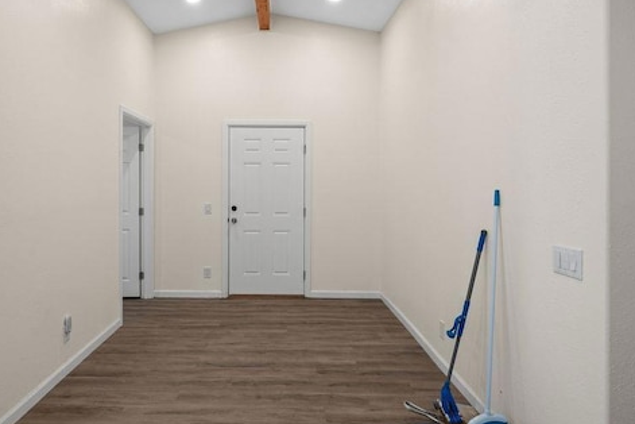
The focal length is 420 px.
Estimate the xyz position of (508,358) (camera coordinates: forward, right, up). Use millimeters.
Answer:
(2155, 903, -692)

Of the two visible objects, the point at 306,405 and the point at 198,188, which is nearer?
the point at 306,405

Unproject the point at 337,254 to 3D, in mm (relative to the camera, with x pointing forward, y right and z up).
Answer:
(4750, 208, -463)

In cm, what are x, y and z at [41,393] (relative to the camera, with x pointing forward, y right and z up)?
(236, -161, -105)

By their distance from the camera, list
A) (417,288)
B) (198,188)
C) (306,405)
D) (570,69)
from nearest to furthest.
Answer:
(570,69) → (306,405) → (417,288) → (198,188)

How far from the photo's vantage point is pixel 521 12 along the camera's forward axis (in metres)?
1.98

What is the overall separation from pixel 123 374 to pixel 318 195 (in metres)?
2.66

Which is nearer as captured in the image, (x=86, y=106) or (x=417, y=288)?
(x=86, y=106)

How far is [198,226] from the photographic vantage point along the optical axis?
457 centimetres

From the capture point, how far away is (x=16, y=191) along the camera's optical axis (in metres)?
2.09

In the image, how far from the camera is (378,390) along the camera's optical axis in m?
2.66

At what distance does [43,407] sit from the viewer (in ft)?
7.51

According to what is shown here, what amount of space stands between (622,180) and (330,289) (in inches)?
137

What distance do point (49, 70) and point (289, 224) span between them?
287cm

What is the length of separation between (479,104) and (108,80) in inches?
109

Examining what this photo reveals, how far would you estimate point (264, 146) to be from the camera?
4611 mm

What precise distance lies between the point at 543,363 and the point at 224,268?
11.0 ft

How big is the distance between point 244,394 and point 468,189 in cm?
179

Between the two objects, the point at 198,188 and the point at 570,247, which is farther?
the point at 198,188

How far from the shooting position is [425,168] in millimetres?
3320

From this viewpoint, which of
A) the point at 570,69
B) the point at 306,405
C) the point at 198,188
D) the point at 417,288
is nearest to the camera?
the point at 570,69

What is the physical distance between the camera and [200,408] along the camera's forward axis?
2348 mm

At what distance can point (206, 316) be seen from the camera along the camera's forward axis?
3979mm
